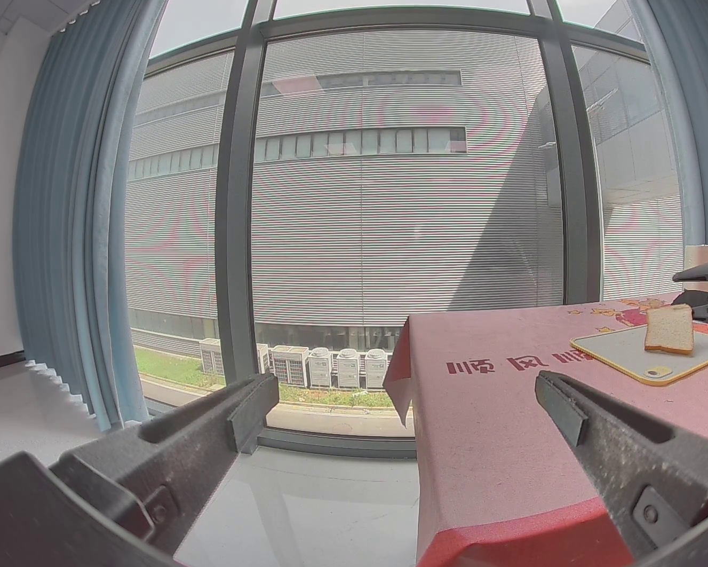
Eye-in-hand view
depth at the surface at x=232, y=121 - 94.1 centimetres
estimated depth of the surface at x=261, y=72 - 100.9 centimetres
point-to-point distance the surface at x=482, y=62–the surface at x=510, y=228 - 75.3 centimetres
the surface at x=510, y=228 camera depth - 97.0 centimetres
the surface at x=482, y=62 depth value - 88.9 centimetres
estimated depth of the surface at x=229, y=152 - 96.1 centimetres
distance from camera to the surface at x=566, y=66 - 72.1 centimetres
